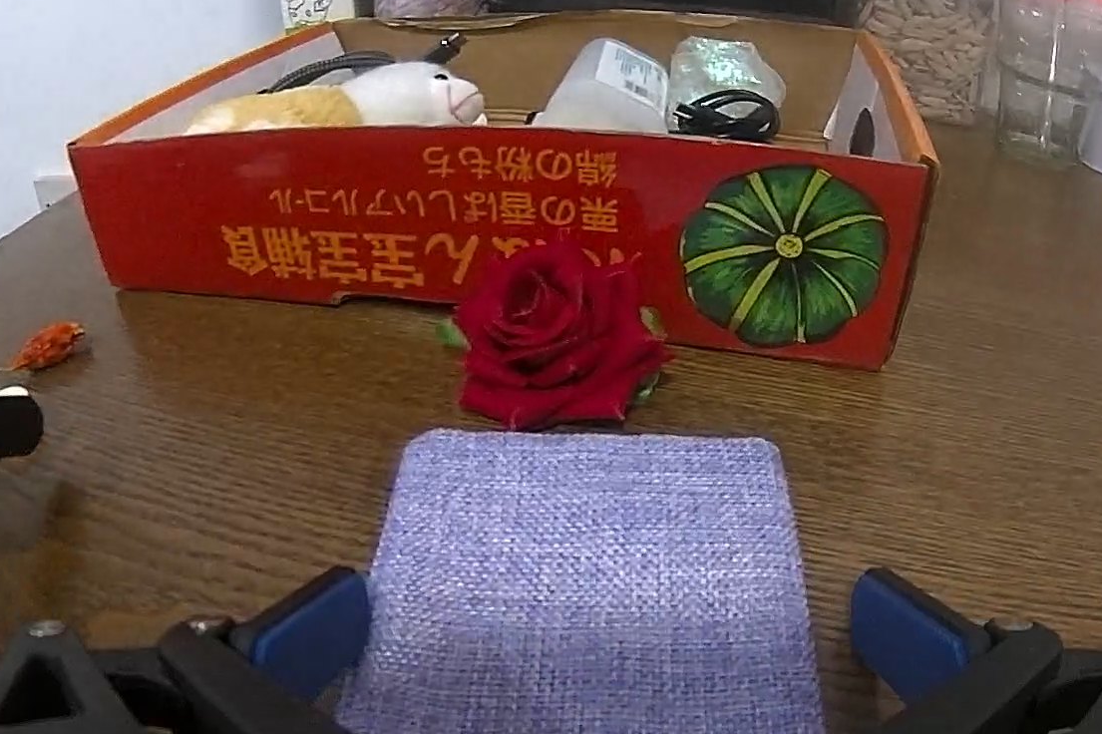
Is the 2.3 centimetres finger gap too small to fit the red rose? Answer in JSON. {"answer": true}
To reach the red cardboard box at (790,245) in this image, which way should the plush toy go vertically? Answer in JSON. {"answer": "down"}
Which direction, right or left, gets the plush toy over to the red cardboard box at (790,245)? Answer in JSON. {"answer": "right"}
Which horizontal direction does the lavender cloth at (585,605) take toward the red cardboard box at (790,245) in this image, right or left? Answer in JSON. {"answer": "right"}
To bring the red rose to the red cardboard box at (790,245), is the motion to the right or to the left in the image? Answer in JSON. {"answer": "right"}
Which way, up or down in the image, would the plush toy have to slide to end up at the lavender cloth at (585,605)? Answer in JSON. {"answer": "down"}
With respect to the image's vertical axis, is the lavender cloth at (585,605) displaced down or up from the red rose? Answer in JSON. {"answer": "down"}
